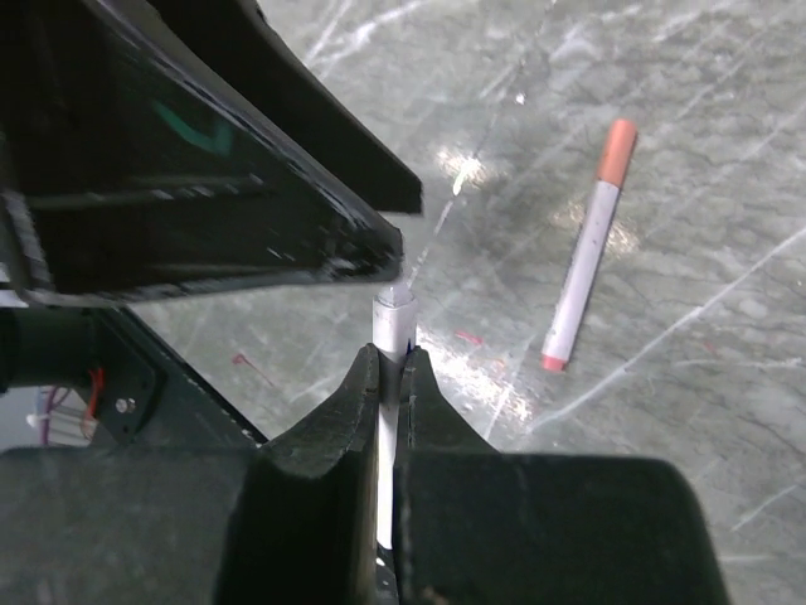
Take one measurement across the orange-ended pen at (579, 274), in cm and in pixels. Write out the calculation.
Actual size: about 12.2 cm
Edge pixels: (551, 369), (627, 120)
Size in the image = sqrt((627 - 551)^2 + (369 - 120)^2) = 260 px
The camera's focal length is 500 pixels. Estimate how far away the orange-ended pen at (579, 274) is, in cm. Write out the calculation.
Depth = focal length * actual size / size in the image = 500 * 12.2 / 260 = 23.5 cm
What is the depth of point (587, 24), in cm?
25.0
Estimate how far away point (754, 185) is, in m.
0.211
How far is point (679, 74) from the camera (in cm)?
22.8
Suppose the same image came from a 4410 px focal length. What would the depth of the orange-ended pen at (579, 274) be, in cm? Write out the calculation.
Depth = focal length * actual size / size in the image = 4410 * 12.2 / 260 = 206.9 cm
